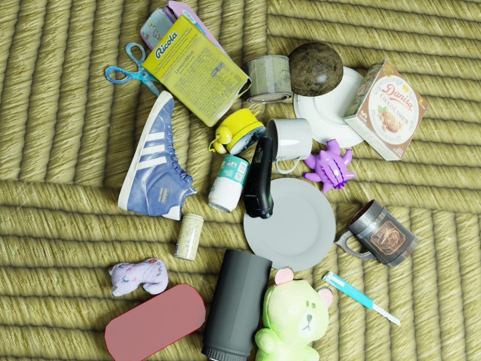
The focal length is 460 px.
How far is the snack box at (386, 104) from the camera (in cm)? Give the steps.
Edge pixels: (384, 60), (399, 159)
Physical size parallel to the image plane ≈ 20.1 cm
Size in pixels = √((399 − 384)² + (159 − 60)²) = 100 px
Distance from the camera = focal length × physical size ÷ size in pixels = 460 × 20.1 ÷ 100 = 92.5 cm
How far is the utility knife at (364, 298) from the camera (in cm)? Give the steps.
Edge pixels: (325, 274), (400, 322)
Physical size parallel to the image plane ≈ 16.7 cm
Size in pixels = √((400 − 325)² + (322 − 274)²) = 89 px
Distance from the camera = focal length × physical size ÷ size in pixels = 460 × 16.7 ÷ 89 = 86.3 cm
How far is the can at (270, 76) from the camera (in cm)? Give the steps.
Edge pixels: (242, 69), (289, 69)
Physical size parallel to the image plane ≈ 9.0 cm
Size in pixels = 289 − 242 = 47 px
Distance from the camera = focal length × physical size ÷ size in pixels = 460 × 9.0 ÷ 47 = 88.1 cm
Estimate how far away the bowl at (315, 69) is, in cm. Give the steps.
Edge pixels: (289, 69), (343, 69)
Physical size parallel to the image plane ≈ 10.7 cm
Size in pixels = 343 − 289 = 54 px
Distance from the camera = focal length × physical size ÷ size in pixels = 460 × 10.7 ÷ 54 = 91.1 cm
